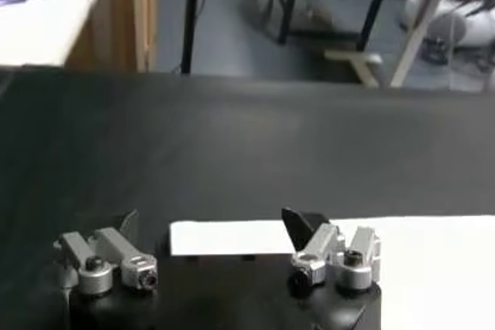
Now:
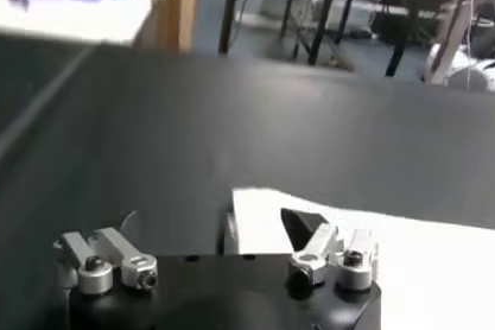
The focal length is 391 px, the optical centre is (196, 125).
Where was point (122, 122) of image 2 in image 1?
[39, 222]
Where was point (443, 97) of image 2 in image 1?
[446, 115]
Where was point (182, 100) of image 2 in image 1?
[122, 166]
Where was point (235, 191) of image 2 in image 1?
out of view
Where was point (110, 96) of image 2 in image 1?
[26, 172]
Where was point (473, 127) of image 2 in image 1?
[485, 162]
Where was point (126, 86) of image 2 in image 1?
[49, 148]
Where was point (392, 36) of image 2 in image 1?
out of view
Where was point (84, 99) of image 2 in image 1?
out of view
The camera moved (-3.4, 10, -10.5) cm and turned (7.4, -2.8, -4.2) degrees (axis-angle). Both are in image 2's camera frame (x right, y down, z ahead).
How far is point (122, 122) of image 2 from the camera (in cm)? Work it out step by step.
In image 1: (39, 222)
Lens distortion: small
Without the rotation = (39, 222) rotated by (-7.4, 2.8, 4.2) degrees = (46, 264)
Disparity in y = 264 - 122 = 142 px
Pixels from centre = 264 - 125 = 139 px
Depth = (focal length * move down - pixels from centre * move ahead) / disparity = (391 * 10 - 139 * (-10.5)) / 142 = (3910 - (-1459.5)) / 142 = 5369.5 / 142 = 37.8 cm
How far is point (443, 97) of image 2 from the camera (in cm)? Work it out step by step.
In image 1: (446, 115)
Lens distortion: small
Without the rotation = (446, 115) rotated by (-7.4, 2.8, 4.2) degrees = (474, 186)
Disparity in y = 186 - 97 = 89 px
Pixels from centre = 186 - 125 = 61 px
Depth = (focal length * move down - pixels from centre * move ahead) / disparity = (391 * 10 - 61 * (-10.5)) / 89 = (3910 - (-640.5)) / 89 = 4550.5 / 89 = 51.1 cm
